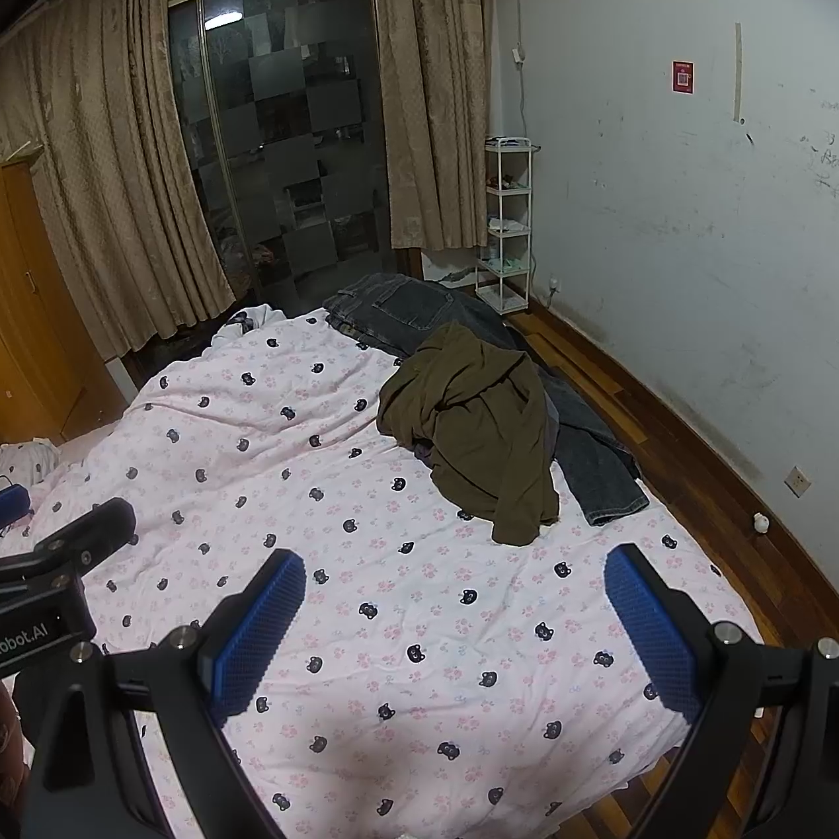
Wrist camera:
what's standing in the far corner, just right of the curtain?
a narrow white shelf rack
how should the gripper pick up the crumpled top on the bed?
pinch a loose fold and lift gently
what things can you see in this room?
bed with cat-print bedding, clothes, curtains, glass door, shelf rack, wooden cabinet, wall outlet
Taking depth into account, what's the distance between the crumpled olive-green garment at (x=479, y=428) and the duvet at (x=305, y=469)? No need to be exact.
16 in or so.
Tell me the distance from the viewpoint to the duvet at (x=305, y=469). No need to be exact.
It's roughly 35 in from the lens.
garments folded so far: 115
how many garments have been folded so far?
115 garments have been folded so far.
